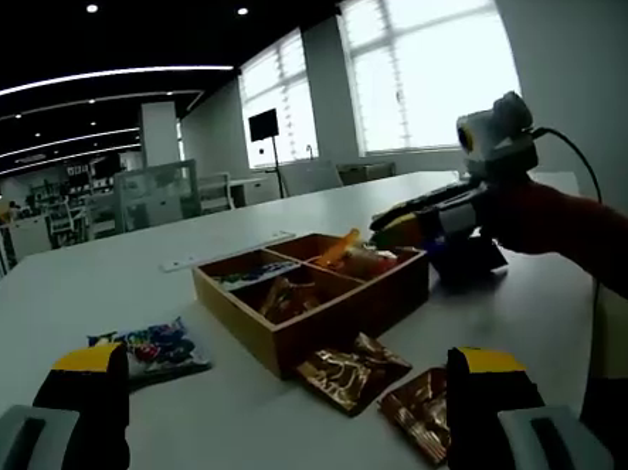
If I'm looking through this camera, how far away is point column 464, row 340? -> 22.5 centimetres.
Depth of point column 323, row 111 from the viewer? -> 324.7 centimetres.
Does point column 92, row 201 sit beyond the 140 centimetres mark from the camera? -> Yep.
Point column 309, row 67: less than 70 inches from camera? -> Nope.
